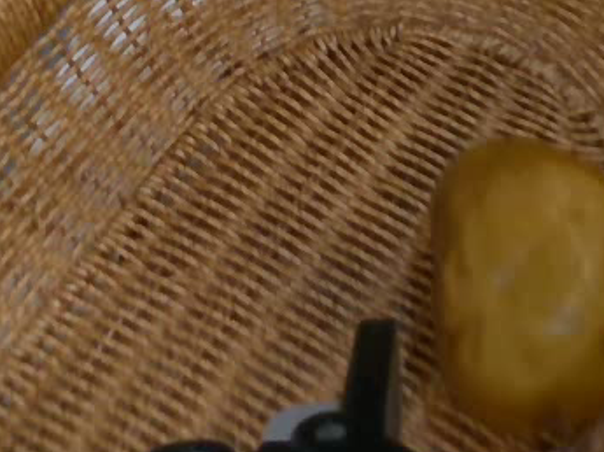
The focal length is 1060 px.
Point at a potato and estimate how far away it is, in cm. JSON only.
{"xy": [534, 284], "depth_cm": 28.9}
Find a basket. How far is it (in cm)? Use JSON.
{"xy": [135, 202], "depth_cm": 37.1}
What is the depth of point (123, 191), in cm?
37.2
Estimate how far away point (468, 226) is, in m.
0.300
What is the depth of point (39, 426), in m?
0.331
